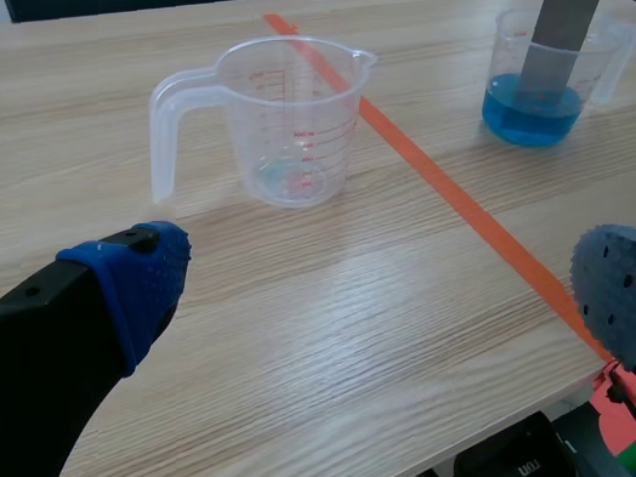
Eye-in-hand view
Input: How far into the scene is the point at [55, 419], counting from the camera? Give it in centimetres.
Output: 7.4 centimetres
Input: Is the distance from the camera to the point at [259, 431] smaller than the distance from the camera to the point at [41, 141]?
Output: Yes
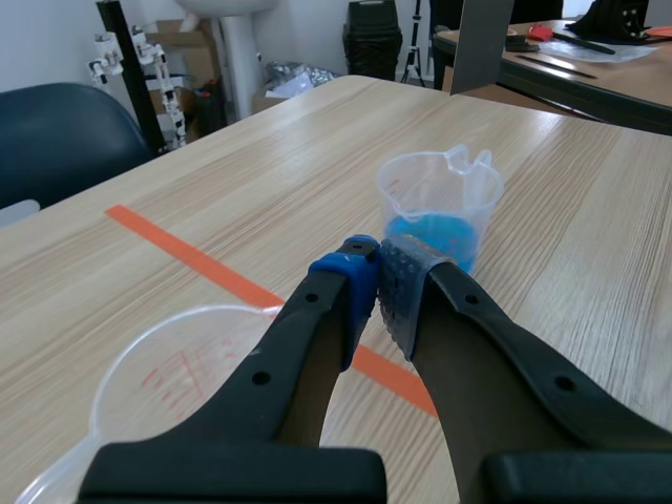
Input: How far into the scene is the point at [405, 30], counting from the camera? Give it in centimetres.
Output: 226.4 centimetres
Input: Is the distance from the camera to the point at [63, 90] smaller than the distance from the camera to the point at [646, 170]?
Output: No
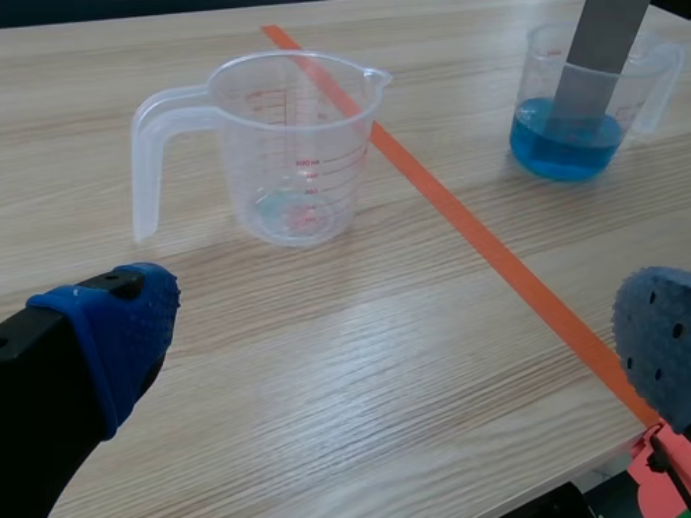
Input: How far into the scene is the point at [525, 171], counting from the camera? Give it in centimetres.
Output: 41.6 centimetres
Input: Is the distance from the camera to the point at [330, 142] smaller than the distance from the camera to the point at [141, 459]?
Output: No
